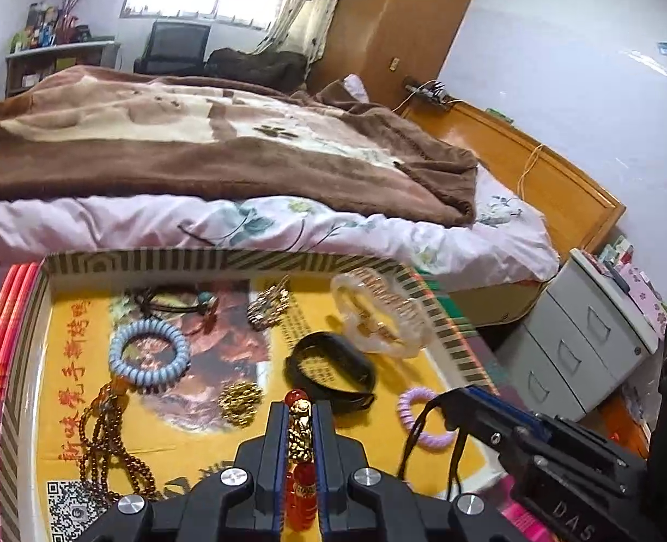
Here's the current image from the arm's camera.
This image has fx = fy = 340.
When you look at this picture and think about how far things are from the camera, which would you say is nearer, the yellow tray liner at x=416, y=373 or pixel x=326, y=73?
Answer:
The yellow tray liner at x=416, y=373
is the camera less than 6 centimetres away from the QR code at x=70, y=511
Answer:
Nope
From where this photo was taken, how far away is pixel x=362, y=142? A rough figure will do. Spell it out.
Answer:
One hundred thirty centimetres
